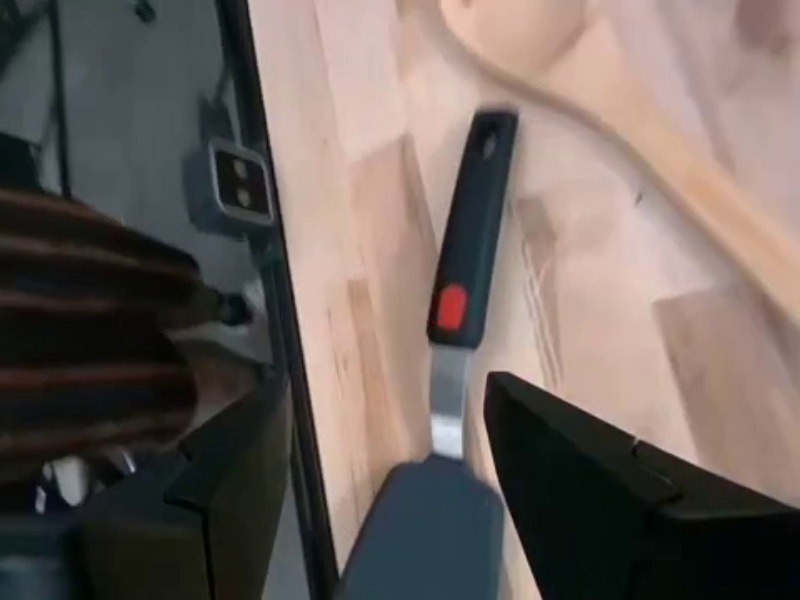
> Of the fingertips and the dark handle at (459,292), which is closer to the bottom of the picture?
The fingertips
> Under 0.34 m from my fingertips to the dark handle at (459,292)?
Yes
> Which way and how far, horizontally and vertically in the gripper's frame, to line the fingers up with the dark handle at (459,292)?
0.040 m right, then 0.025 m down
